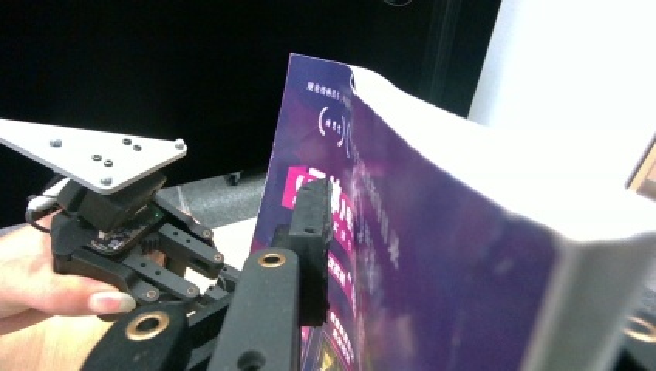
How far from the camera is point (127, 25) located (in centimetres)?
98.8

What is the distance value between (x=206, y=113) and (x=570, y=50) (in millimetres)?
1372

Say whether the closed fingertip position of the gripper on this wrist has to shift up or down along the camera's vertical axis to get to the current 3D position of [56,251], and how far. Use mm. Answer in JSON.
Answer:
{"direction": "down", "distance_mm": 30}

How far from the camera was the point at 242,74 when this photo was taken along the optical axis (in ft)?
4.115

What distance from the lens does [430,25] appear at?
1.369 metres

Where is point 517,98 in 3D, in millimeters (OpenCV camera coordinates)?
(830, -381, 1452)

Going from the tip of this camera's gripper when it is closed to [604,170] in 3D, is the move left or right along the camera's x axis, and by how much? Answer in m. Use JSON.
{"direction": "right", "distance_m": 1.012}

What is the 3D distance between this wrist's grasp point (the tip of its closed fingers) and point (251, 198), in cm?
148.3

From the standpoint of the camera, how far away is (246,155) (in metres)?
1.471

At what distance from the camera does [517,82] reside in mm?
1435

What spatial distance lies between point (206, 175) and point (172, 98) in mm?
375

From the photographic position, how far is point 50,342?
12.55 inches

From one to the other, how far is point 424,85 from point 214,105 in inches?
35.02

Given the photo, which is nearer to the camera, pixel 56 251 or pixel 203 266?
pixel 56 251

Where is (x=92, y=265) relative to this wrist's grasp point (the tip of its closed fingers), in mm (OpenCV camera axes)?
(-144, 39, 80)

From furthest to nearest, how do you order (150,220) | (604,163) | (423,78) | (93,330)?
(423,78) > (604,163) > (93,330) > (150,220)

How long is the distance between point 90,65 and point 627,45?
1688mm

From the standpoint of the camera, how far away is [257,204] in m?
1.514

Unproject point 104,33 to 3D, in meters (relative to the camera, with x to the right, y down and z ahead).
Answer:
(-0.647, -0.445, 0.971)

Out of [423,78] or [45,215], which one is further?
[423,78]

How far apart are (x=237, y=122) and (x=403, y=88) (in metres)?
0.797

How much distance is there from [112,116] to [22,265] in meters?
1.084

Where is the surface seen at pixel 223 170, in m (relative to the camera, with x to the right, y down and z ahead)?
(-0.448, -0.064, 1.463)

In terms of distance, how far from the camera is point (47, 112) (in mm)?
1002

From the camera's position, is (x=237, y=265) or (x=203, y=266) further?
(x=237, y=265)

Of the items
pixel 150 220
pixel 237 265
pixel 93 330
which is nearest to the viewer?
pixel 150 220

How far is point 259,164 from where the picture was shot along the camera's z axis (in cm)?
154.3
